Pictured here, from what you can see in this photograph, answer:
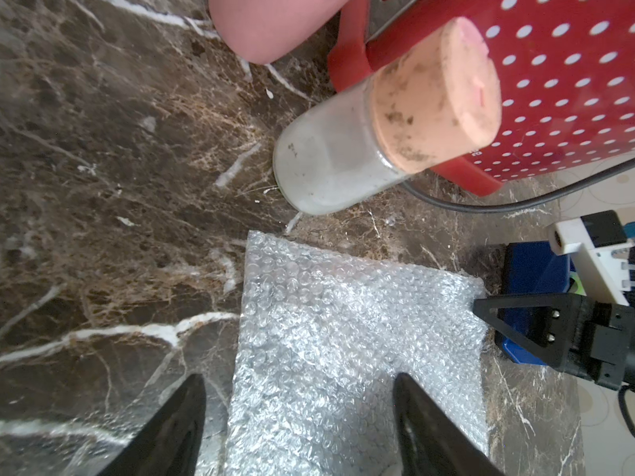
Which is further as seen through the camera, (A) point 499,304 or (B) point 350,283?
(A) point 499,304

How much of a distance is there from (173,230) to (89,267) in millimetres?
39

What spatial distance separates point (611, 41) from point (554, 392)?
0.552 m

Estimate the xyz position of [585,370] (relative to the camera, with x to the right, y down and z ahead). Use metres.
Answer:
(0.231, 0.107, 0.249)

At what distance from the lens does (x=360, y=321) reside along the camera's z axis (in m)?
0.213

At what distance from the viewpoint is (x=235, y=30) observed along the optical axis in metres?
0.153

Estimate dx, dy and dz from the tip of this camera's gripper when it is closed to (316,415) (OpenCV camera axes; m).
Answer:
(0.006, 0.060, 0.082)

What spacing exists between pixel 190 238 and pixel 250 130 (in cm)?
7.6

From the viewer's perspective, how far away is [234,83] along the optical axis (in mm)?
166

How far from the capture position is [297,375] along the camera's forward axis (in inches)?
6.79

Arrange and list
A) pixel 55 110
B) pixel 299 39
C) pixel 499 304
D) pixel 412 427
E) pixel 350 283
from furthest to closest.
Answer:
pixel 499 304, pixel 350 283, pixel 299 39, pixel 55 110, pixel 412 427

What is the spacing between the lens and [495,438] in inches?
13.45

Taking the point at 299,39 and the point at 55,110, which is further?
the point at 299,39

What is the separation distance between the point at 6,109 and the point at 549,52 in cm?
27.3

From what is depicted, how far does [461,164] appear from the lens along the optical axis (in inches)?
10.91

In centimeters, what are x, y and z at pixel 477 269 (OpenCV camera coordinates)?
(20.2, 3.7, 35.7)

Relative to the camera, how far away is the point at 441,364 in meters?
0.279

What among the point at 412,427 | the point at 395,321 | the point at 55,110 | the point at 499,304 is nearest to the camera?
the point at 412,427

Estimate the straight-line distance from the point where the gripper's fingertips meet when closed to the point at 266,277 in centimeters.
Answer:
8.0

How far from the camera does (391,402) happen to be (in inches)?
8.87

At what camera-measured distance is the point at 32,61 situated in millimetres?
106

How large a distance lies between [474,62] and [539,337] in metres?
0.288

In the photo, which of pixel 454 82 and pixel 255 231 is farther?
pixel 255 231

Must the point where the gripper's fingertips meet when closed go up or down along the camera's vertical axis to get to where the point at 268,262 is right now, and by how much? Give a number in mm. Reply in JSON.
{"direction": "up", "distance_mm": 36}

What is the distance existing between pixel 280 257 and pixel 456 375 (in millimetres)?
242

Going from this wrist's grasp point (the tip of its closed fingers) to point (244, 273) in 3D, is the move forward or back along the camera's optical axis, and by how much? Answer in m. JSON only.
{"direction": "forward", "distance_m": 0.063}

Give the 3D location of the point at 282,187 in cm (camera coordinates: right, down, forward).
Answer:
(-2.4, -3.1, 17.3)
